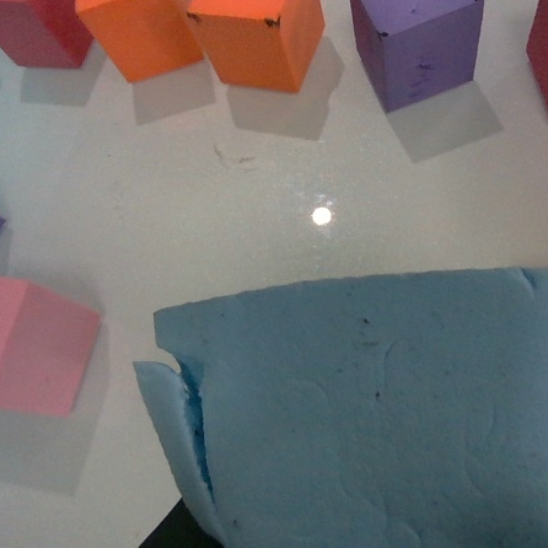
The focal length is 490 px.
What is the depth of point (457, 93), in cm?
31.4
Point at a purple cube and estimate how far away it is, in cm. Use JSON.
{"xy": [417, 31], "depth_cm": 26.2}
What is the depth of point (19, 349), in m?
0.236
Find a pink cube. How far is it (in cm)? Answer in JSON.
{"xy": [10, 344], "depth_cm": 23.1}
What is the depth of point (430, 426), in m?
0.060
